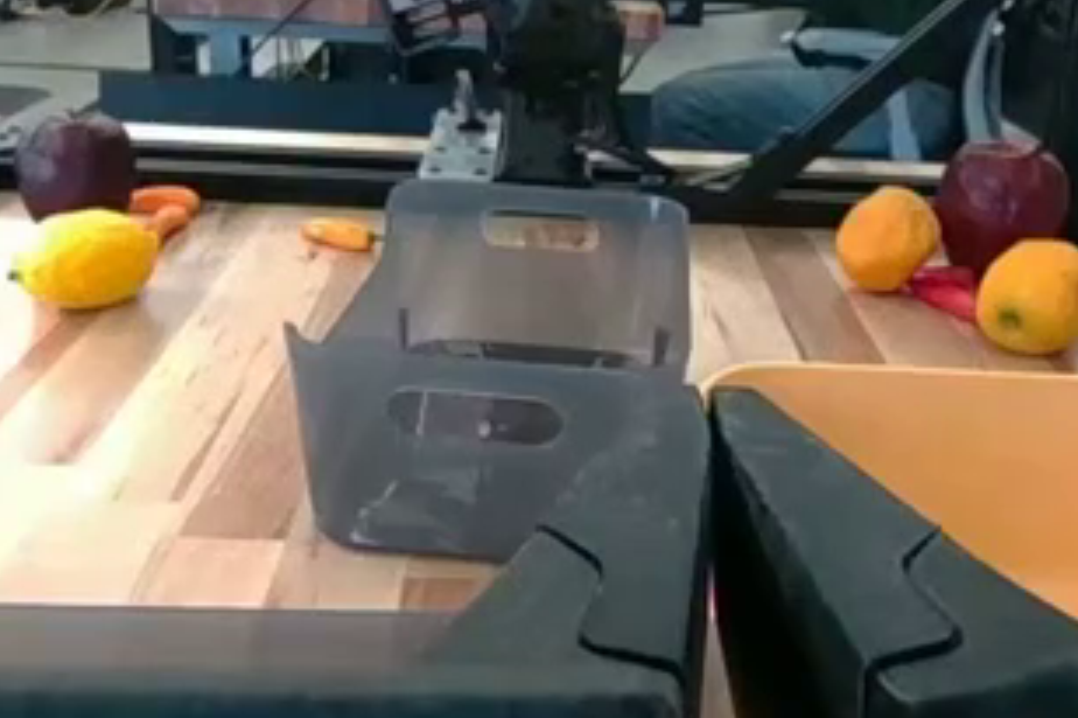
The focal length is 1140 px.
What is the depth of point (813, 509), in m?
0.078
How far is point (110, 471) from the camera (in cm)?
44.2
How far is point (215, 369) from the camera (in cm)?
52.8
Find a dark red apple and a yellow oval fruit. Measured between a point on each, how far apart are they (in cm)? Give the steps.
Dark red apple: pixel (1006, 190), depth ≈ 66.8 cm
Yellow oval fruit: pixel (1037, 288), depth ≈ 59.2 cm
Offset in the image plane ≈ 5.6 cm
Depth offset = 66.8 - 59.2 = 7.6 cm
Distance = √(offset in the image plane² + depth offset²) = √(5.6² + 7.6²) = 9.4 cm
